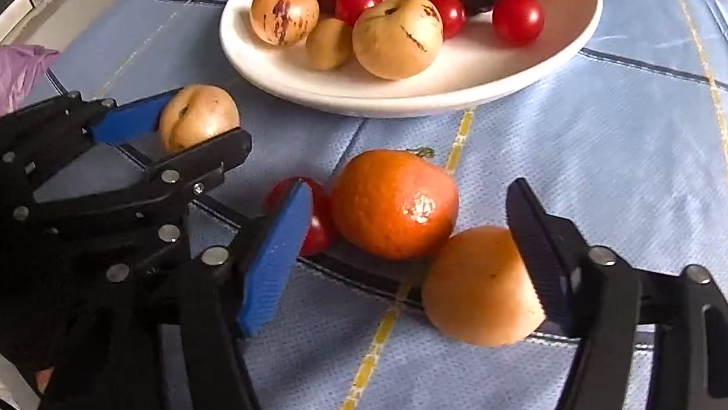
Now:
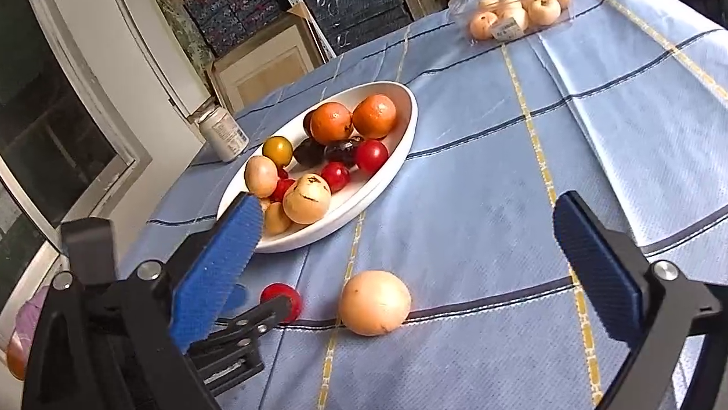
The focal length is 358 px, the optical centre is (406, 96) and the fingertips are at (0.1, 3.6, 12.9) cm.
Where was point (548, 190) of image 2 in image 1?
out of view
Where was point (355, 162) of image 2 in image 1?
[486, 13]
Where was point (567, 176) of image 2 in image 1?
out of view
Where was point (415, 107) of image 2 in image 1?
out of view
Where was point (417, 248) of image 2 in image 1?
[567, 203]
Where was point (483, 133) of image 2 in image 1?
[660, 70]
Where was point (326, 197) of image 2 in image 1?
[436, 47]
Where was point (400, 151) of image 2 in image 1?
[581, 40]
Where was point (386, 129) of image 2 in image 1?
out of view
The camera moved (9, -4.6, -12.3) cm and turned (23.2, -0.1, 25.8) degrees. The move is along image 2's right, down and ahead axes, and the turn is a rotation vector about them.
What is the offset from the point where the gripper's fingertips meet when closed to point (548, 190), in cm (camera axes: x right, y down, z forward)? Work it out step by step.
Same point in image 1: out of view, so can't triangulate
Estimated depth ≈ 22.7 cm
Right of the camera ≈ 9.8 cm
Down from the camera ≈ 6.5 cm
Offset = (right, down, depth) - fingertips = (9.8, 6.5, 22.7) - (0.1, 3.6, 12.9) = (9.7, 2.9, 9.8) cm
Would closing now pinch that exact spot? no
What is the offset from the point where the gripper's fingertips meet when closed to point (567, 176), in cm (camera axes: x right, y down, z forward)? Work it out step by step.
Same point in image 1: out of view, so can't triangulate
Estimated depth ≈ 22.8 cm
Right of the camera ≈ 11.2 cm
Down from the camera ≈ 5.6 cm
Offset = (right, down, depth) - fingertips = (11.2, 5.6, 22.8) - (0.1, 3.6, 12.9) = (11.1, 2.0, 9.9) cm
Would closing now pinch that exact spot? no
